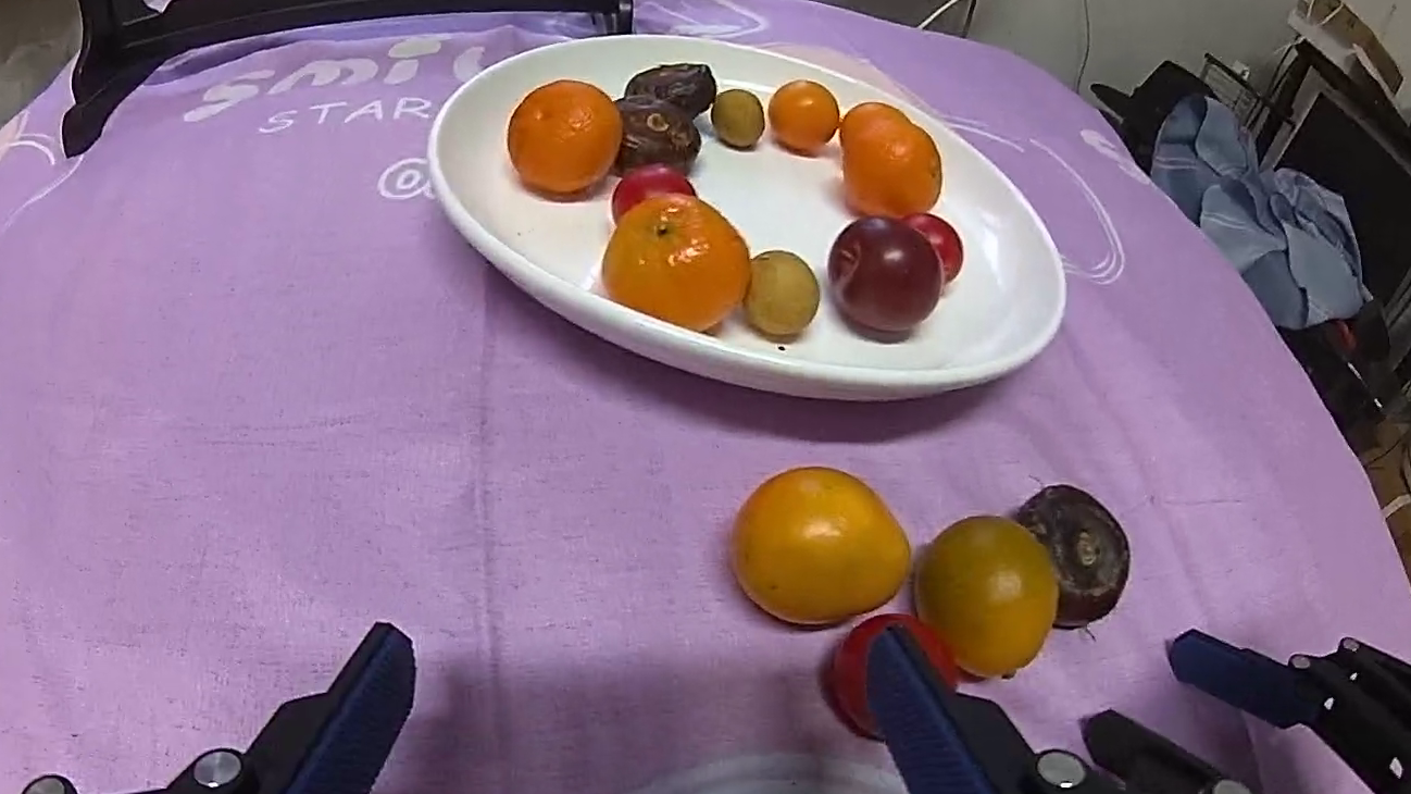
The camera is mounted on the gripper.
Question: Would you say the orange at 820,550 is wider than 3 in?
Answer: Nope

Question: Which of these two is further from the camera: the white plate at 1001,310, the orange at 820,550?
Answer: white plate

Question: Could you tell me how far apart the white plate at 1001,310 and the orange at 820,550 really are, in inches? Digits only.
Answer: 6.1

